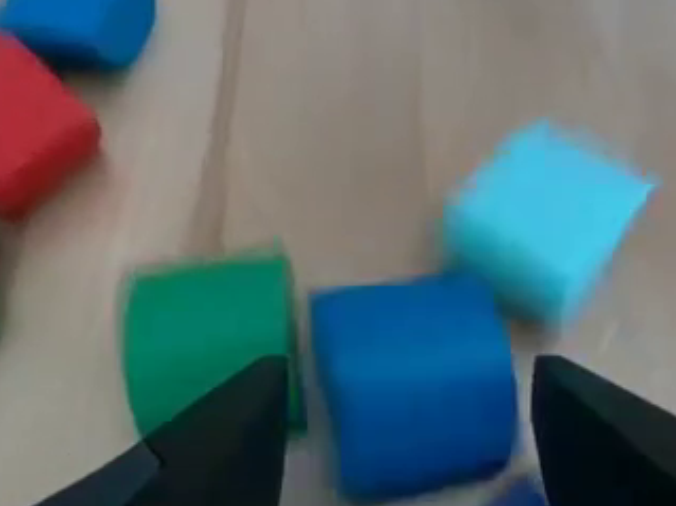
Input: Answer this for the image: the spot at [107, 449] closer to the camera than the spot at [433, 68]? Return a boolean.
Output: True
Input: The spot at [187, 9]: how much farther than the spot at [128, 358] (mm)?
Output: Approximately 72 mm.
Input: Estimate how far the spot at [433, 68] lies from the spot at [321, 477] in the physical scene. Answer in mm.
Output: Around 104 mm, point to point.
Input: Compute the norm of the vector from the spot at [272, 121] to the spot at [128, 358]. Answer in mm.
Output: Roughly 73 mm.
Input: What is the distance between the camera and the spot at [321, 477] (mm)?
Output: Approximately 127 mm.
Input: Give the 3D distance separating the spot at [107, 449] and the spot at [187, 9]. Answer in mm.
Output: Roughly 124 mm in a straight line.
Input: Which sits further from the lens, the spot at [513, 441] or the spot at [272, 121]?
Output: The spot at [272, 121] is the more distant one.
